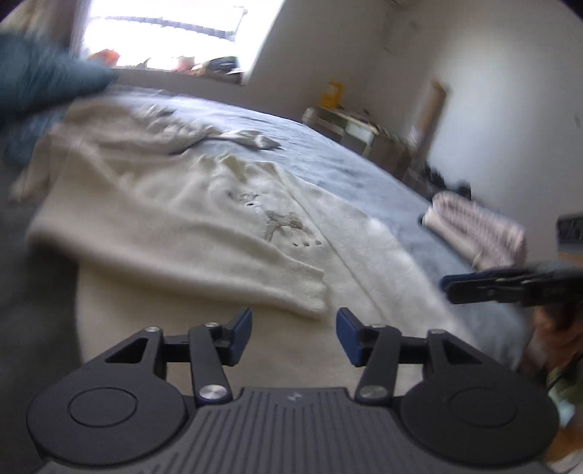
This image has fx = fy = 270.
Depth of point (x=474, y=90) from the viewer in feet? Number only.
5.0
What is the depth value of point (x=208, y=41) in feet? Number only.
6.7
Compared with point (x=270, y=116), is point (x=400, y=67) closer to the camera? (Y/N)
N
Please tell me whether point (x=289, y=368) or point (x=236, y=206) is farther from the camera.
point (x=236, y=206)
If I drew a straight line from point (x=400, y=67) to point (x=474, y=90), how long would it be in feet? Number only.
2.7
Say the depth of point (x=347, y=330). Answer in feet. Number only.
0.4
